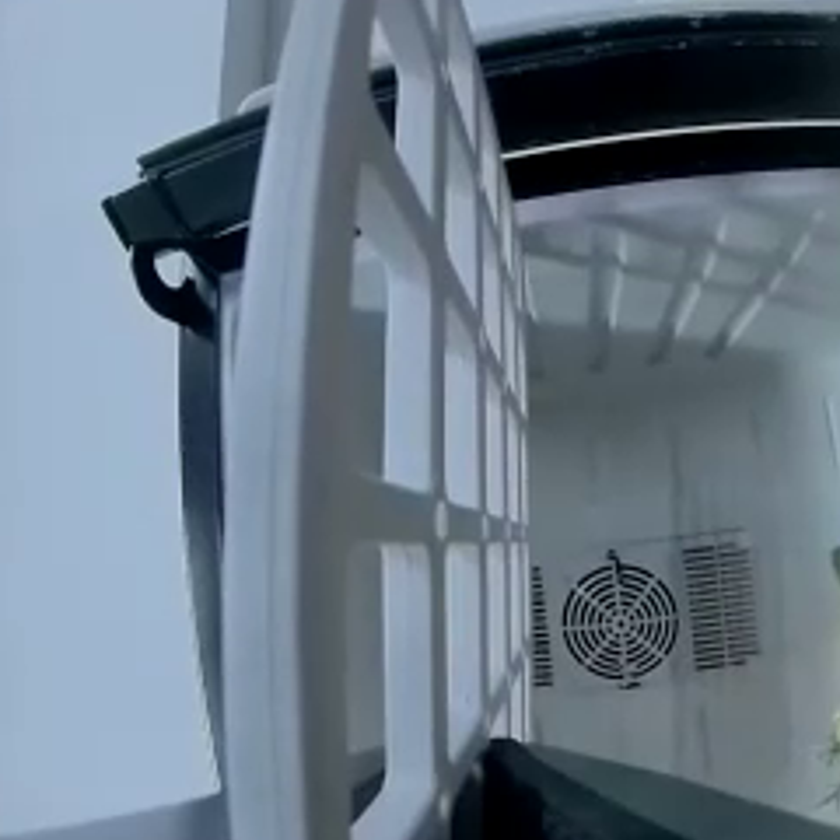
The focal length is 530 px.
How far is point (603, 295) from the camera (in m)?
0.254
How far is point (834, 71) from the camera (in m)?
0.131
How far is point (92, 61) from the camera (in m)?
0.730
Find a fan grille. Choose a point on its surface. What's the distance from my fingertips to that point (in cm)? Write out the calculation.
Where the fingertips would meet: pixel (441, 744), depth ≈ 10.7 cm
Fan grille: pixel (617, 621), depth ≈ 37.4 cm
Ahead = object depth − fingertip depth = 37.4 − 10.7 = 26.7 cm
Right of the fingertips ≈ 11.2 cm
Down from the fingertips ≈ 3.9 cm
Distance = √(ahead² + right² + down²) = √(26.7² + 11.2² + 3.9²) = 29.2 cm
